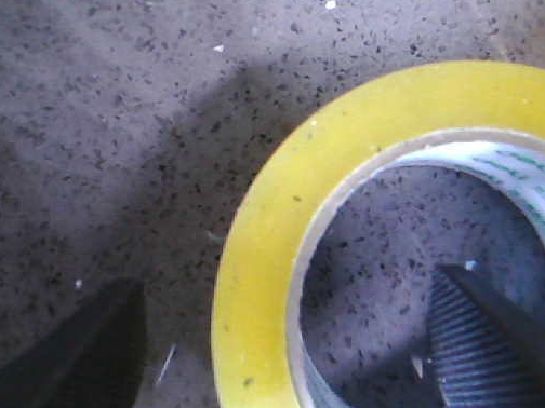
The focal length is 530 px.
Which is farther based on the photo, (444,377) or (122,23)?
(122,23)

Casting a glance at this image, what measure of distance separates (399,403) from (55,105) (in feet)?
0.462

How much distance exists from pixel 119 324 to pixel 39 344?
0.048 ft

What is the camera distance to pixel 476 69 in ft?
0.351

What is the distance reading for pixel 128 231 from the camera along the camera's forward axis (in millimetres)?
169

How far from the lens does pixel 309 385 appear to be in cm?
11.6

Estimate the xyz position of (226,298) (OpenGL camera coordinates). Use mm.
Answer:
(-9, -19, -110)

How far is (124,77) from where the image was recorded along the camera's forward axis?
0.563 ft

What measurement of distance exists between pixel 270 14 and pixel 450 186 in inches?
3.16

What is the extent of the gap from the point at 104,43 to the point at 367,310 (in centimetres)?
11.9

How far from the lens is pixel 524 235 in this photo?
16.1cm

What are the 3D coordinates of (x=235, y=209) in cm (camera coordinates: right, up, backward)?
(-1.2, -0.2, -16.7)

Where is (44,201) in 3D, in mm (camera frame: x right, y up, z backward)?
(-71, 1, -170)

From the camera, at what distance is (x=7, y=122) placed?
172 mm

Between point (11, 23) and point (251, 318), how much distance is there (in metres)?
0.132

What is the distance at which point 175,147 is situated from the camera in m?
0.170

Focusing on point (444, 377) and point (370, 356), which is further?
point (370, 356)

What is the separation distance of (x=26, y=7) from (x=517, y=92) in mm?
152

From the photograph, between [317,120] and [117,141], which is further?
[117,141]

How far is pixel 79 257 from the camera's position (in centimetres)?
16.9

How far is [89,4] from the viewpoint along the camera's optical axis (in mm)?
173
